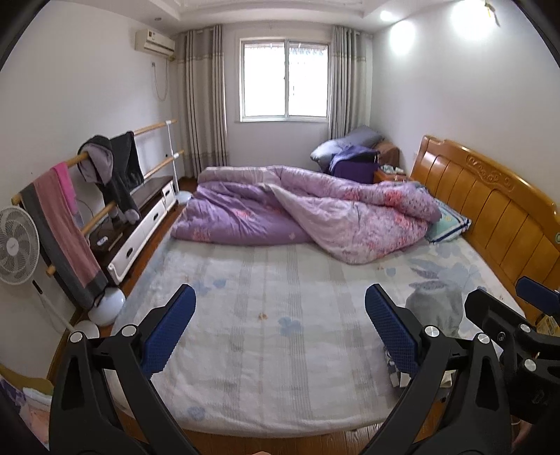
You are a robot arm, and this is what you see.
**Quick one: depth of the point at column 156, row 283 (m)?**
The point at column 156, row 283 sits about 0.827m away.

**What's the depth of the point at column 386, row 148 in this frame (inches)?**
Approximately 88.9in.

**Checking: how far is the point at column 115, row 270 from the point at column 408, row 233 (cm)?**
Close to 197.1cm.

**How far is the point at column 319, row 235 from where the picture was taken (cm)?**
About 108.3cm.

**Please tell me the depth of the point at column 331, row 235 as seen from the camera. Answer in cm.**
Maybe 106.9cm.

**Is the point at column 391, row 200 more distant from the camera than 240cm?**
No

